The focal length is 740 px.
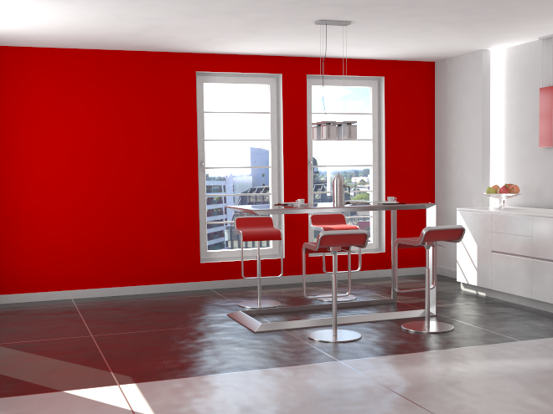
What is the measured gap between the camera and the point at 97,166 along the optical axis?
7.78 meters

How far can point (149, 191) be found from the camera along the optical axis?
798 cm

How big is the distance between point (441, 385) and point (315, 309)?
256 cm

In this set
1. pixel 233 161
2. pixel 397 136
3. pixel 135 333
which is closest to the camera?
pixel 135 333

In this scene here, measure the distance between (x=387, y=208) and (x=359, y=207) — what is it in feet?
1.00

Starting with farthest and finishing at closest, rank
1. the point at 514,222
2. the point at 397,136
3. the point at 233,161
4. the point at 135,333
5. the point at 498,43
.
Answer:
the point at 397,136 → the point at 233,161 → the point at 498,43 → the point at 514,222 → the point at 135,333

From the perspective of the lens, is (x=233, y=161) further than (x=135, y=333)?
Yes

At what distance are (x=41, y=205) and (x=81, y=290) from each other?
98cm

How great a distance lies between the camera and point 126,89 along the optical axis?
25.8 feet

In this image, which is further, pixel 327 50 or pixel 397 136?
pixel 397 136

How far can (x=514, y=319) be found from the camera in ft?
21.0

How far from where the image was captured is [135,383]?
15.1 ft

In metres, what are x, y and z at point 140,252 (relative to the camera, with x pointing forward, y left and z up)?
(7.98, 1.47, -0.49)

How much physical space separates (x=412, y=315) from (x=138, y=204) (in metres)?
3.19

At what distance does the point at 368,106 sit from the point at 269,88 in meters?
1.28

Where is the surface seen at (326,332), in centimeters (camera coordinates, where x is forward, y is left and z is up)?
(592, -40, -100)

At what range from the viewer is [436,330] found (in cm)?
593

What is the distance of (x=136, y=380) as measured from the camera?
4650mm

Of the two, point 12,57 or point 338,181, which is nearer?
point 338,181

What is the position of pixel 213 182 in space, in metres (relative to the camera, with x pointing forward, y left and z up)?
(8.35, 0.71, 0.27)

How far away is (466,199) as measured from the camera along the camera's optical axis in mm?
8586

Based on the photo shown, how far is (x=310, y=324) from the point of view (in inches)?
244

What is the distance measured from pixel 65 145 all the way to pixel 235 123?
6.23 feet
